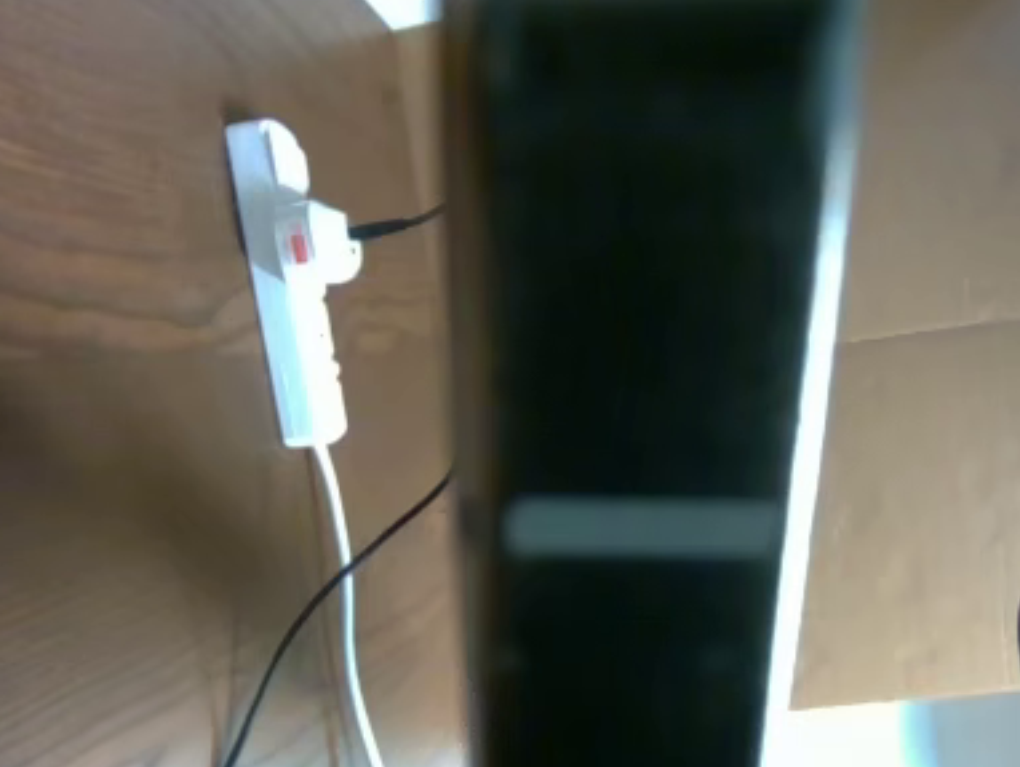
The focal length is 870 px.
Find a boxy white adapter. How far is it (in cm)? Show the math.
Pixel: (303, 249)
Endpoints: (278, 124), (339, 436)
Span in the image = sqrt((339 - 278)**2 + (436 - 124)**2) = 318 px
Real span ~ 20.4 cm
Depth = focal length * real span / span in the image = 870 * 20.4 / 318 = 55.8 cm
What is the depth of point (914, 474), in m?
0.934
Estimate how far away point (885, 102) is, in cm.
89.1
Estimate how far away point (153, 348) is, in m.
0.432
